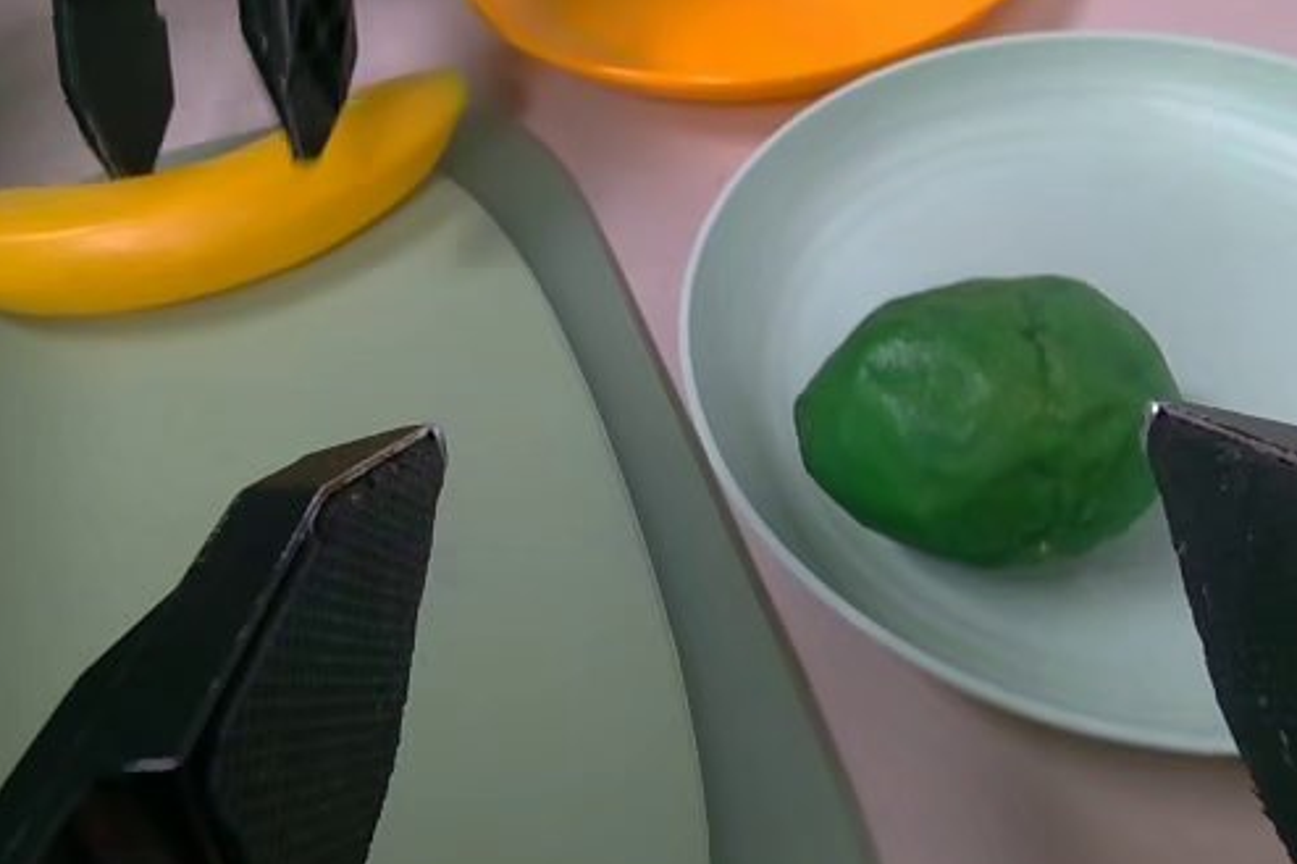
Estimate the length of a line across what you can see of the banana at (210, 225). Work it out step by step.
True span: about 3.3 cm
Edges: (193, 163), (228, 287)
Span in pixels = sqrt((228 - 193)^2 + (287 - 163)^2) = 129 px
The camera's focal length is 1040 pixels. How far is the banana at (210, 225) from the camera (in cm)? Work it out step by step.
Distance = focal length * true span / span in pixels = 1040 * 3.3 / 129 = 26.6 cm
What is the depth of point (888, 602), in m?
0.195
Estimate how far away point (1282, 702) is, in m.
0.079
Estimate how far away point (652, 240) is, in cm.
27.4
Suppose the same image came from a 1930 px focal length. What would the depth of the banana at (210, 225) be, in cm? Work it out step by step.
Distance = focal length * true span / span in pixels = 1930 * 3.3 / 129 = 49.4 cm
